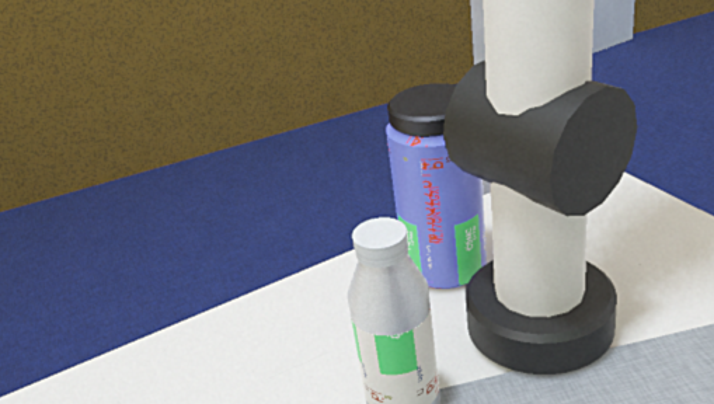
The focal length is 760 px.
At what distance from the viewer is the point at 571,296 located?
1.611 feet

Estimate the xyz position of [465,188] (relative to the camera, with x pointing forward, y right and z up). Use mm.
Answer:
(542, 77, 9)

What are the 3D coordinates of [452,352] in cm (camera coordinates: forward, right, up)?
(52.8, 6.6, -10.5)

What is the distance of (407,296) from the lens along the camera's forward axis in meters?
0.42

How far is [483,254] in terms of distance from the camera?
58.6 centimetres

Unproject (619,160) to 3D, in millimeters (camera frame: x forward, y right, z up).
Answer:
(446, 153, 24)

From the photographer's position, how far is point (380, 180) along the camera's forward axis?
2.58 m

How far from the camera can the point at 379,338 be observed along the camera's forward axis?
1.421 ft

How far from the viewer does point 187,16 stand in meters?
2.68

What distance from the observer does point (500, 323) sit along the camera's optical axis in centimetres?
49.4

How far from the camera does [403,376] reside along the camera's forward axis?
1.466 ft

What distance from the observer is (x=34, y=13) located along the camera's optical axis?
2.50 metres
